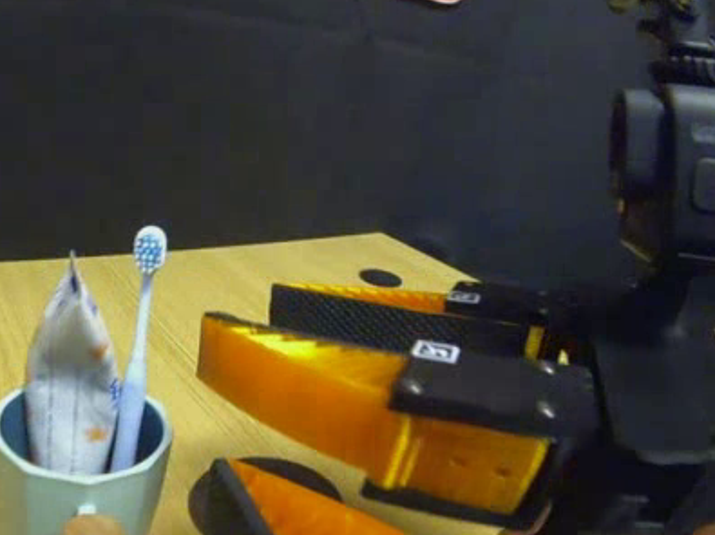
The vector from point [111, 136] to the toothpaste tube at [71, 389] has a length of 41.9 centimetres.
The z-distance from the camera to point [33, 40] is 44.8 centimetres.
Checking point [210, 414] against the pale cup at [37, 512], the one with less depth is the pale cup at [37, 512].
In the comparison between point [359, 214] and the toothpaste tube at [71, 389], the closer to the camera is the toothpaste tube at [71, 389].
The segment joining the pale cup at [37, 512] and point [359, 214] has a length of 66.8 centimetres.
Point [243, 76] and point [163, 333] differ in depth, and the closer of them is point [163, 333].
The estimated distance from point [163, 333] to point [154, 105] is 27.2 centimetres.
